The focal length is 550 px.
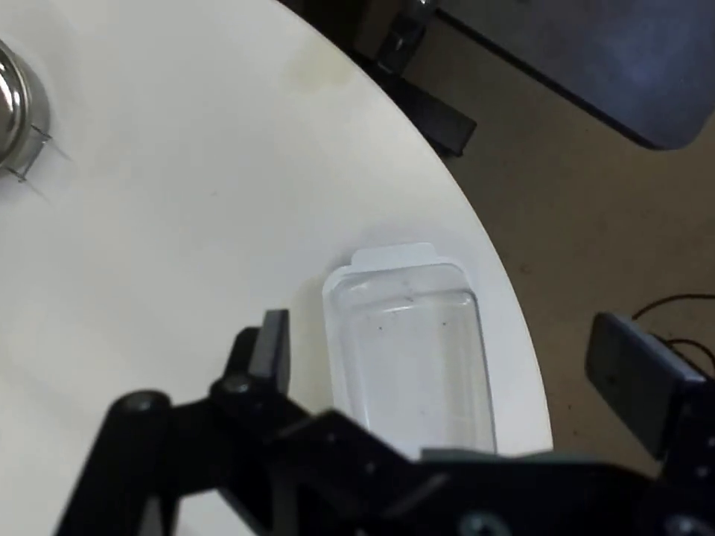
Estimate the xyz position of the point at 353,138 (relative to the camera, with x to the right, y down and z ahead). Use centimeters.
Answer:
(-0.3, -8.9, 37.6)

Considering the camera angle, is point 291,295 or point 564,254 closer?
point 291,295

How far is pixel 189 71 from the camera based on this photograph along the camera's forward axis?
1.192ft

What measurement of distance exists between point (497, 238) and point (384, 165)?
2.873ft

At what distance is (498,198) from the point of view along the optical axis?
1192 millimetres

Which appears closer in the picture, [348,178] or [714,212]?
[348,178]

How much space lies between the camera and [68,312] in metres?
0.38

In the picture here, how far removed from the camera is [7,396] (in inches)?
15.13

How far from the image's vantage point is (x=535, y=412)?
0.41 metres

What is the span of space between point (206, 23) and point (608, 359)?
327mm

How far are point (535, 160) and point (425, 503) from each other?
3.919ft

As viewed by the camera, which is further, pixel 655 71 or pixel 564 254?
pixel 564 254

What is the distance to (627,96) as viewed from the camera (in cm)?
37.5

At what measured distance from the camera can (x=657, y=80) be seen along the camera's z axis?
0.38m

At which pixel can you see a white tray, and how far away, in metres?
(412, 358), 0.395 metres

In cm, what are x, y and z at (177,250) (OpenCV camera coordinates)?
(-12.6, -1.2, 37.8)

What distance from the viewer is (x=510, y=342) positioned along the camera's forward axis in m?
0.40
